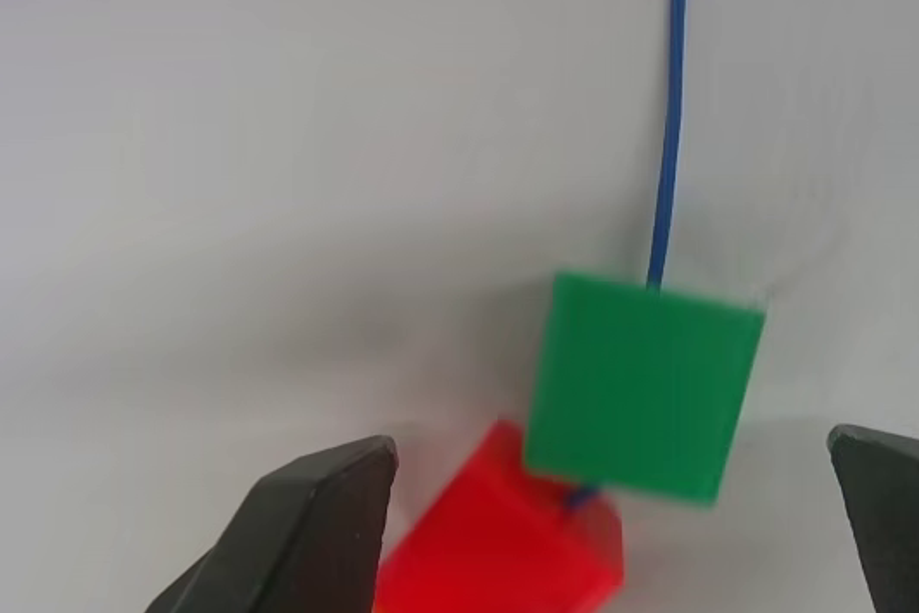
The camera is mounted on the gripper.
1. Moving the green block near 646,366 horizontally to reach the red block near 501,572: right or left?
left
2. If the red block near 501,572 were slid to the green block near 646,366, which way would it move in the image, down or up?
up
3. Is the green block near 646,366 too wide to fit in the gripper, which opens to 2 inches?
No.
